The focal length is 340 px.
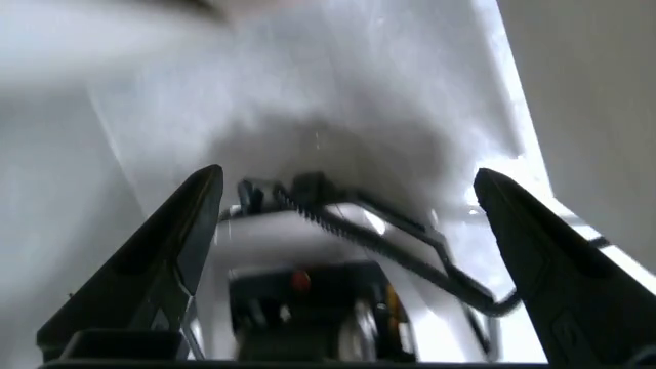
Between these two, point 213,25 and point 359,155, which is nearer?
point 213,25

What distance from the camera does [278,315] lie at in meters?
0.550

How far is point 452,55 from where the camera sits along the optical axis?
59.9 cm

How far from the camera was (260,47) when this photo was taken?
0.663m

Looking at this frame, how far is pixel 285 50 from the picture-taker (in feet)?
2.151

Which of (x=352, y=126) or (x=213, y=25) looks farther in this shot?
(x=352, y=126)

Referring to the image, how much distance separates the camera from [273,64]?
2.197ft

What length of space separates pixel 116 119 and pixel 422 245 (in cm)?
73.0

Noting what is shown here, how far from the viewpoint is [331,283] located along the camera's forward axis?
529mm

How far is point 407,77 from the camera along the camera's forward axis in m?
0.627

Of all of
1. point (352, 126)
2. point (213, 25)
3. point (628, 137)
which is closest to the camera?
point (628, 137)

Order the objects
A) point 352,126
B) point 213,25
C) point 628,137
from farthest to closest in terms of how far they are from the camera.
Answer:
point 352,126 → point 213,25 → point 628,137

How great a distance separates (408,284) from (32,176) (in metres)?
0.708

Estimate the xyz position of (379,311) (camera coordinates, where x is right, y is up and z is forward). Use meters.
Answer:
(0.086, -0.206, 0.546)

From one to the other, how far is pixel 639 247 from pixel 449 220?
38.9cm

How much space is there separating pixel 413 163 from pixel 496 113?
176mm

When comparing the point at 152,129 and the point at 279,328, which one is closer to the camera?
the point at 279,328

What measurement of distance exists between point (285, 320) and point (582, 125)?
18.47 inches

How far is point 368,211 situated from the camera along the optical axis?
1.657 ft

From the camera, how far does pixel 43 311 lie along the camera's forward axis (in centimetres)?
61.6

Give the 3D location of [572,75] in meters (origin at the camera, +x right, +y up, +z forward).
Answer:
(0.233, 0.104, 0.317)

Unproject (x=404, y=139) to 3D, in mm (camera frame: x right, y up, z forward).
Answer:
(154, 88, 669)

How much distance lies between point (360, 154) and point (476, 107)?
0.236 metres
